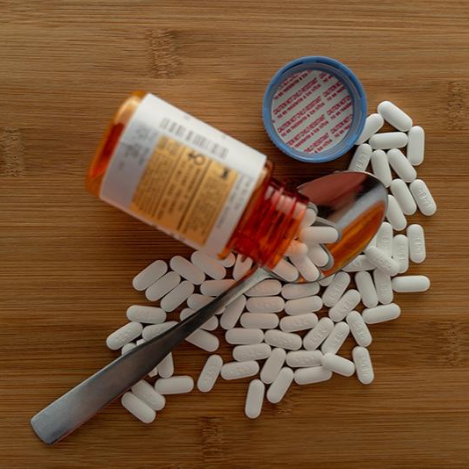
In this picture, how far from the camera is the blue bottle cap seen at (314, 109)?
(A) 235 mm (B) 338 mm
B
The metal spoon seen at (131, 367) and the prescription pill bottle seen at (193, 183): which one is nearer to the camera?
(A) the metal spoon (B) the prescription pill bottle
B
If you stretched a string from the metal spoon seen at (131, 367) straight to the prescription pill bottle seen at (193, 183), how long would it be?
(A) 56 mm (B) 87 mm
B
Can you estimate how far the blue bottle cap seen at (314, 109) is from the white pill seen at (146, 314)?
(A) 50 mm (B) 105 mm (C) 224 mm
B
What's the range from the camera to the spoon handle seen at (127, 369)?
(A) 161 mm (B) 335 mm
B
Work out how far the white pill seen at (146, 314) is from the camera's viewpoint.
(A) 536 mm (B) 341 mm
B
